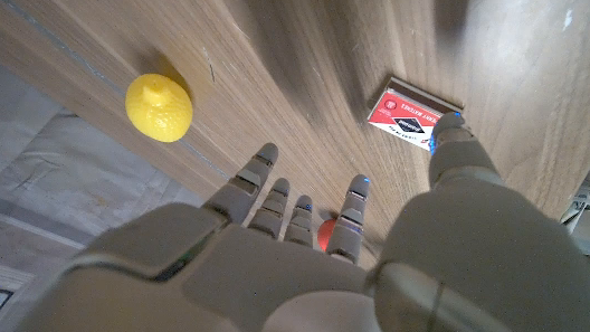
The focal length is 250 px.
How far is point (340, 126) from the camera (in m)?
0.230
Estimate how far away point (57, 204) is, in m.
0.466
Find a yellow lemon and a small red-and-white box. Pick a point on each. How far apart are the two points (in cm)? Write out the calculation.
Yellow lemon: pixel (158, 103), depth ≈ 23.4 cm
Small red-and-white box: pixel (408, 110), depth ≈ 17.0 cm
Gap across the image ≈ 21.3 cm
Depth gap = 23.4 - 17.0 = 6.4 cm
Total distance = √(gap across the image² + depth gap²) = √(21.3² + 6.4²) = 22.2 cm
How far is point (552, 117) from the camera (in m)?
0.152
